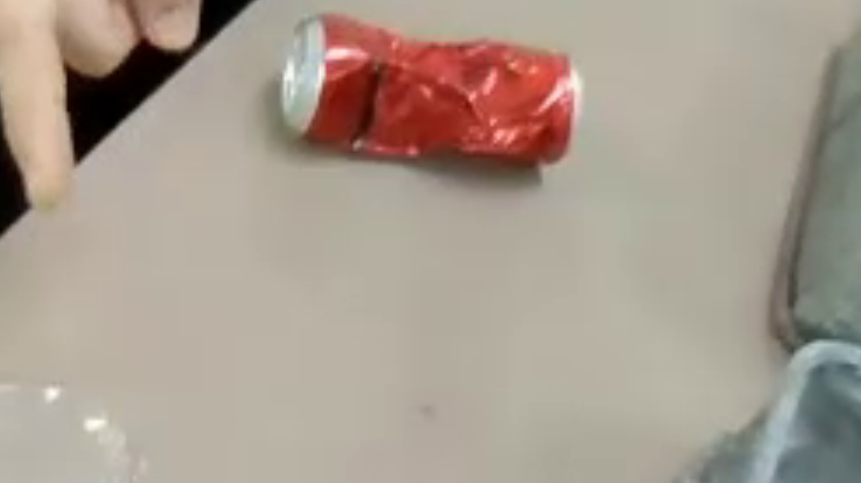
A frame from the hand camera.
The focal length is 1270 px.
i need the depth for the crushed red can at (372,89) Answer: The camera is 528 mm from the crushed red can at (372,89).
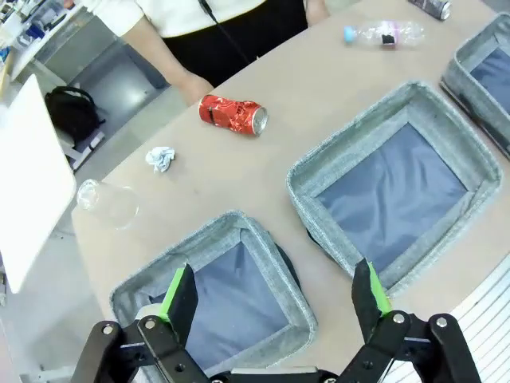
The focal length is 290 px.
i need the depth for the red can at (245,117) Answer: The camera is 488 mm from the red can at (245,117).
